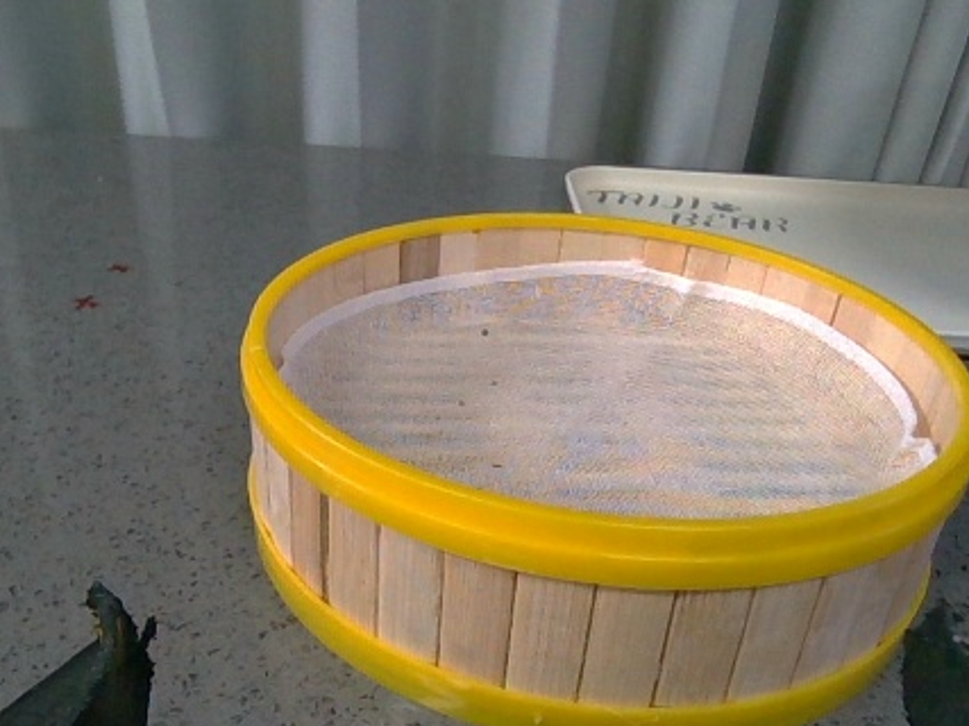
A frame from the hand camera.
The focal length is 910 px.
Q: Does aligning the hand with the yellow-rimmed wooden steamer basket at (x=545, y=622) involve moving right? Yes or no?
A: Yes.
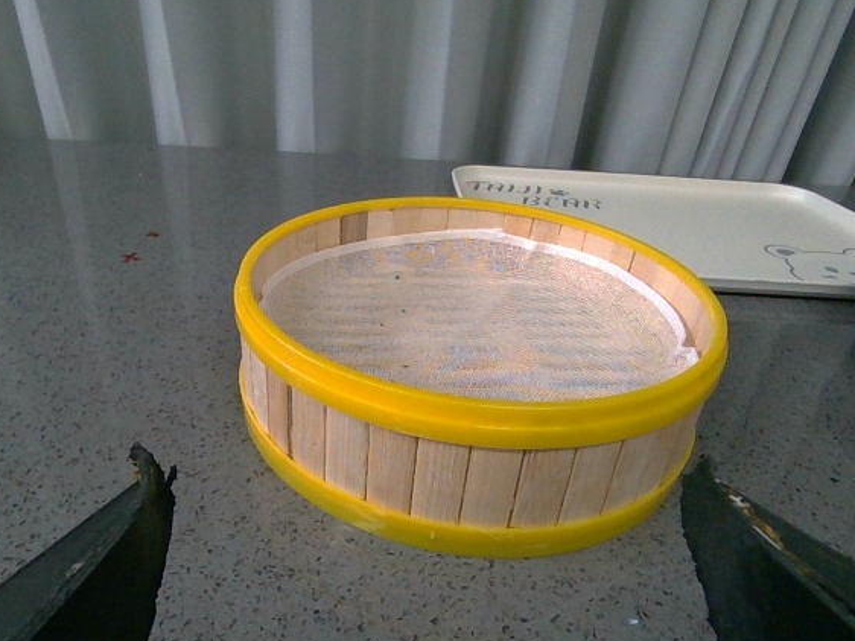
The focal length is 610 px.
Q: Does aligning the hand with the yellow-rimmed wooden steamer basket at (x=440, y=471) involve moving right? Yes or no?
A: Yes.
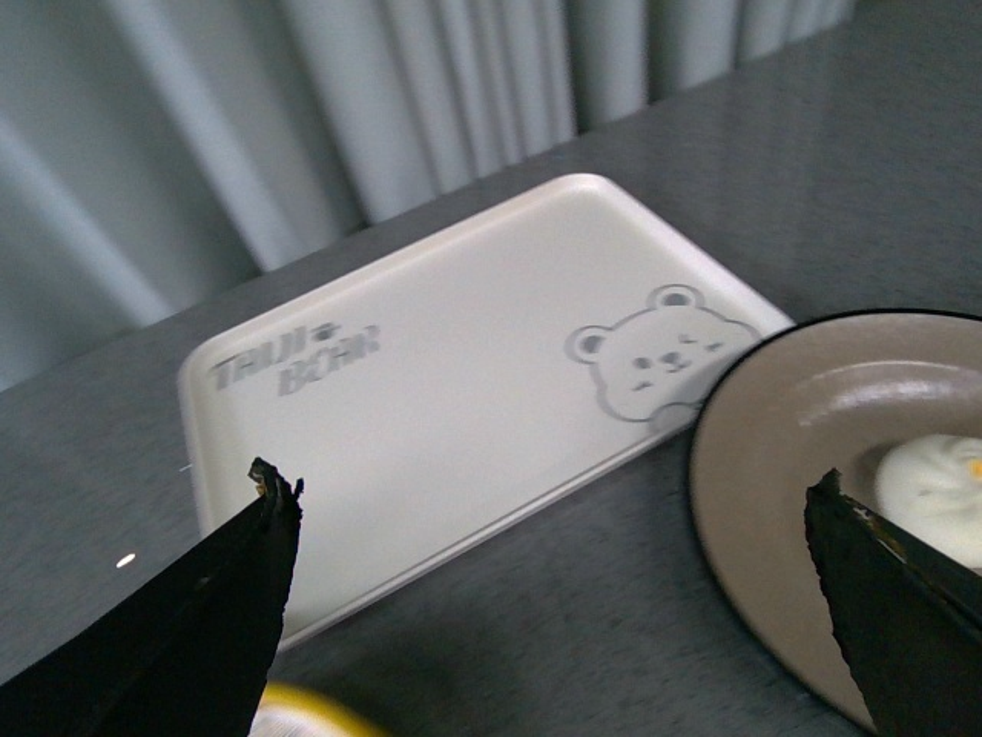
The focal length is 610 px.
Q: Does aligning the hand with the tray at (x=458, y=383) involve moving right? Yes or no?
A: No.
